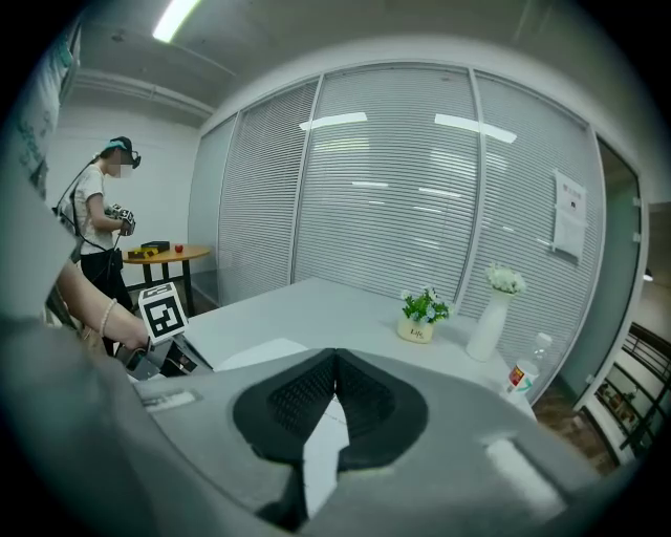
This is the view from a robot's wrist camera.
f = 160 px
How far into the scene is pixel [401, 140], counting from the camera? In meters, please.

0.750 m

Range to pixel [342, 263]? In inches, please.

40.0 in

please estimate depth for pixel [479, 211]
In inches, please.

24.8 in

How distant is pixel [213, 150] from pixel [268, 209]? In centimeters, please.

158.9 cm

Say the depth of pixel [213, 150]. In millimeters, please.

1486 mm

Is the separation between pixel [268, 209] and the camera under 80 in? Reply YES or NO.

YES

